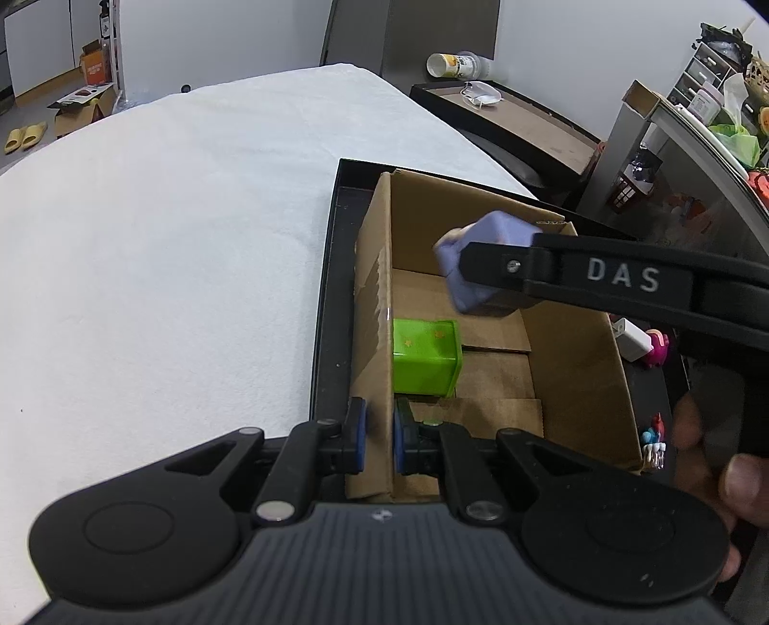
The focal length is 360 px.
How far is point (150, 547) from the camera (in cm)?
4.1
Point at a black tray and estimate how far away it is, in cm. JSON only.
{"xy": [356, 181], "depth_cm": 34.8}
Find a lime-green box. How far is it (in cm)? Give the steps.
Pixel: (426, 348)
Edge pixels: (427, 321), (427, 394)
Apparent size = 394 − 321 = 73 px
Physical size ≈ 4.8 cm
Distance from the camera = focal length × physical size / apparent size = 360 × 4.8 / 73 = 23.7 cm
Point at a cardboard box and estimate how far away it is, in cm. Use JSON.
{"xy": [543, 369], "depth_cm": 25.6}
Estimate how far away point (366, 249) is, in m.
0.227
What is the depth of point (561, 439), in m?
0.224
